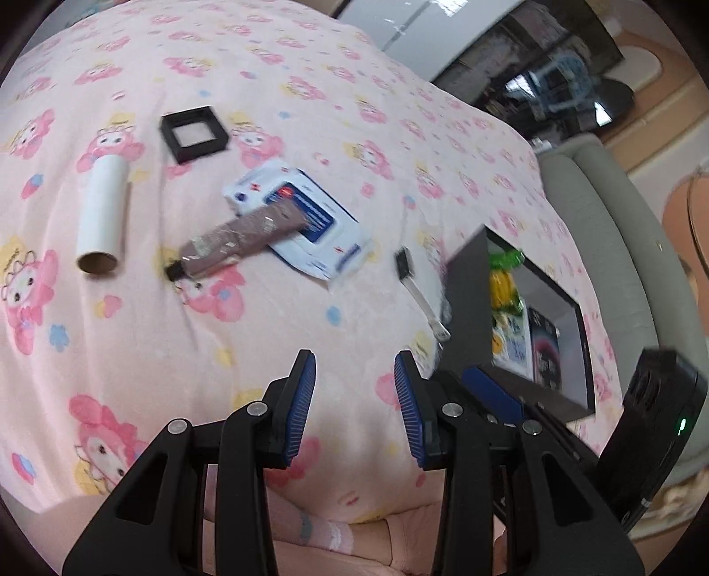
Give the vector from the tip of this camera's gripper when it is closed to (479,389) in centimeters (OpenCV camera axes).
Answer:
(9.2, 3.7, 4.1)

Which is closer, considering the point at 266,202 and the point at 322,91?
the point at 266,202

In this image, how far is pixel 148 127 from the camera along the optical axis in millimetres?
202

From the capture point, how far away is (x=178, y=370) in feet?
0.538

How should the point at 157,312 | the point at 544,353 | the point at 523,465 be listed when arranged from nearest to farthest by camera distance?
the point at 523,465 → the point at 157,312 → the point at 544,353

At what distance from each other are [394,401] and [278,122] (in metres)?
0.397

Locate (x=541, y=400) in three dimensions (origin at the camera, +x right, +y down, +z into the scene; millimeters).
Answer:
(247, 145, 270)

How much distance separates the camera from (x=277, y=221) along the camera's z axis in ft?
0.793

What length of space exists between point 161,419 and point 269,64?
59.0 centimetres

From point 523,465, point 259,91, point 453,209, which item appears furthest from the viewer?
point 453,209

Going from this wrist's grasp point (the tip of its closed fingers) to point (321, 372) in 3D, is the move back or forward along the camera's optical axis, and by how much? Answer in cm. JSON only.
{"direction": "forward", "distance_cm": 10.7}

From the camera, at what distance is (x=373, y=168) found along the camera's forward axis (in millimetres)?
409

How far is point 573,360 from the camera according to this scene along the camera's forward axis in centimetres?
37.6

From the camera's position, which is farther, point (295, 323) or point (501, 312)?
point (501, 312)

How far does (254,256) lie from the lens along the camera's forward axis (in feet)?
0.805

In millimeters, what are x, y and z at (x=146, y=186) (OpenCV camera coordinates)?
(-199, -100, 193)

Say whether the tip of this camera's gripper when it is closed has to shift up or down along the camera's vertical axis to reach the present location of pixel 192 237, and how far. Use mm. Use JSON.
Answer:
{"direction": "up", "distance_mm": 83}

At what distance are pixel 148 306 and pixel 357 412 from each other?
20.7cm

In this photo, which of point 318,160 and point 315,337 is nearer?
point 315,337

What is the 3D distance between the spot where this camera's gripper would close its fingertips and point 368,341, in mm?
149

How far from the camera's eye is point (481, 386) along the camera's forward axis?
17.2 centimetres

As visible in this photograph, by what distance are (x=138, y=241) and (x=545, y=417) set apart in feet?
1.144

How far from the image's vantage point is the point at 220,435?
2.55 inches

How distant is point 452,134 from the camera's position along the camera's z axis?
0.759 metres

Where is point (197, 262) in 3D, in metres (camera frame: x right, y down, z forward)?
(-0.130, -0.023, 0.201)

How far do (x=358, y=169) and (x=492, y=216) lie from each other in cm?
40.3

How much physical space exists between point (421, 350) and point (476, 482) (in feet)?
0.896
